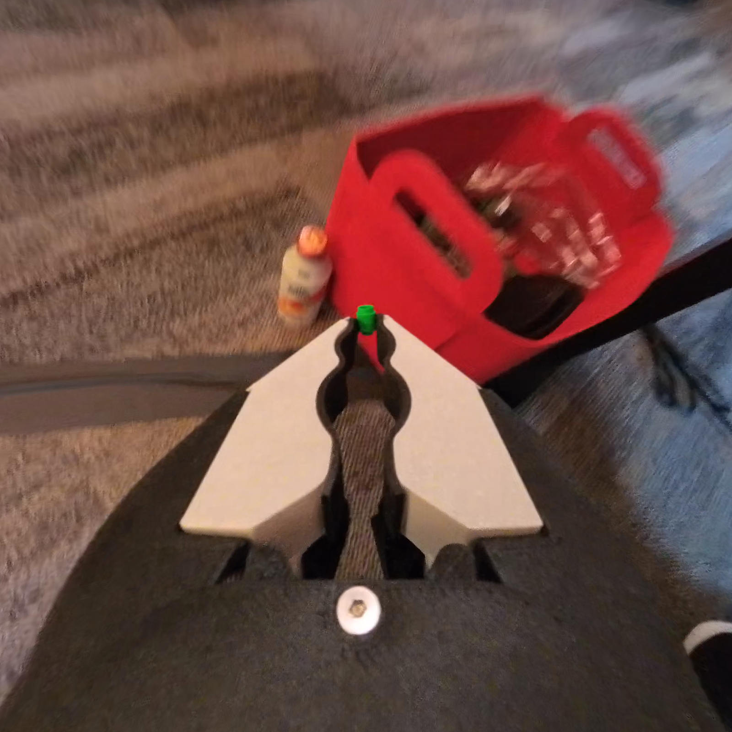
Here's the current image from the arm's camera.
How far back from the lens is pixel (51, 506) in millimetres?
Approx. 444 millimeters
How far back from the lens is pixel (550, 133) in millimetres?
Approx. 568 millimeters
How far back from the lens is pixel (640, 514) in millimetres?
Approx. 684 millimeters
How far back from the lens is pixel (288, 353) in millimetres?
Approx. 583 millimeters
How far back from the lens is pixel (261, 279) in millimetres?
Approx. 611 millimeters
How far back from the lens is pixel (437, 47) in millimetres?
Approx. 972 millimeters
How far is pixel (172, 25) from where the picture was taken in millimetres?
Approx. 734 millimeters
